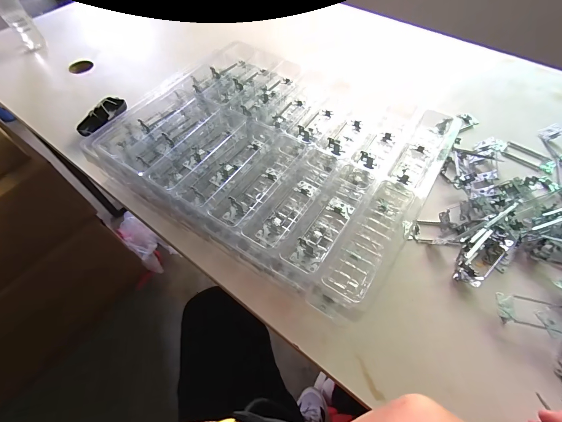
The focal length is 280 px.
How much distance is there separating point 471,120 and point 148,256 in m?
1.144

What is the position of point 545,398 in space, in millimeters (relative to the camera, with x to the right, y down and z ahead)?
(308, 219, 329)

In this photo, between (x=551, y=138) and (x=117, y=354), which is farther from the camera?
(x=117, y=354)

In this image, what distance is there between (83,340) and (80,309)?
0.126 m

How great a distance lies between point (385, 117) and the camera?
1.509 feet

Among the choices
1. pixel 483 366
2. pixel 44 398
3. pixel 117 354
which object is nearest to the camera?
pixel 483 366

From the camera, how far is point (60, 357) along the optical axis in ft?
3.406

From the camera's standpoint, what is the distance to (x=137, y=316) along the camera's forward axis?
48.77 inches

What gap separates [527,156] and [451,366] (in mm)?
434

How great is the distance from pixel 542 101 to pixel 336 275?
26.68 inches

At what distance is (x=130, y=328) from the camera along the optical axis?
1228 mm

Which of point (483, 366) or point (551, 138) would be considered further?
point (551, 138)

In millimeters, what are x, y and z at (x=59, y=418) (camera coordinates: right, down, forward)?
(-806, 757, 1029)

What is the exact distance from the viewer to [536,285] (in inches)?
15.92

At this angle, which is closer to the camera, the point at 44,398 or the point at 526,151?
the point at 526,151

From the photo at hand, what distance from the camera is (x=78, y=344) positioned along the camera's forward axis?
109.0cm

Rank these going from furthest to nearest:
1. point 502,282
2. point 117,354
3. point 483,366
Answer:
point 117,354, point 502,282, point 483,366

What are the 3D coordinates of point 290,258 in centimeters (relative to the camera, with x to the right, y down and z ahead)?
(1.1, 5.6, 32.8)

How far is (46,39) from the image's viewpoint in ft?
2.640

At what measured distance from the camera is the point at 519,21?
1.077m

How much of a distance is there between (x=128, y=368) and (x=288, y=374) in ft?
2.587

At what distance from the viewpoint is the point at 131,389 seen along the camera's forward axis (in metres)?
1.202

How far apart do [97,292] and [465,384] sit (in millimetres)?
1255
